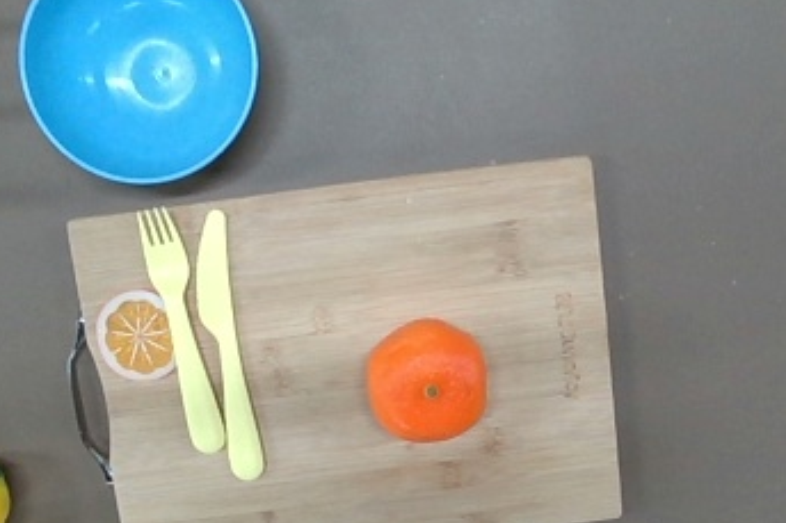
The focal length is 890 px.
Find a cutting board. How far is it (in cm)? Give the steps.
Position in the image: (492, 252)
Edges: (104, 394), (605, 338)
Span in the image = √((605 - 104)² + (394 - 338)²) = 504 px
Actual span ≈ 32.1 cm
Distance from the camera = focal length × actual span / span in the image = 890 × 32.1 / 504 = 56.7 cm
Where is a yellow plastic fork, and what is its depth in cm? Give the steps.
Position in the image: (167, 263)
Edges: (153, 207), (214, 451)
Span in the image = √((214 - 153)² + (451 - 207)²) = 252 px
Actual span ≈ 15.8 cm
Distance from the camera = focal length × actual span / span in the image = 890 × 15.8 / 252 = 55.8 cm
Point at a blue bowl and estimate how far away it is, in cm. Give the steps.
Position in the image: (138, 46)
Edges: (19, 61), (257, 61)
Span in the image = 257 - 19 = 238 px
Actual span ≈ 13.3 cm
Distance from the camera = focal length × actual span / span in the image = 890 × 13.3 / 238 = 49.7 cm
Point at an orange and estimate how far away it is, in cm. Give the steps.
Position in the image: (426, 368)
Edges: (426, 318), (426, 441)
Span in the image = 441 - 318 = 123 px
Actual span ≈ 7.3 cm
Distance from the camera = focal length × actual span / span in the image = 890 × 7.3 / 123 = 52.8 cm
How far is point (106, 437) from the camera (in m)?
0.578
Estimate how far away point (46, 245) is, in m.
0.562
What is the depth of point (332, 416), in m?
0.568
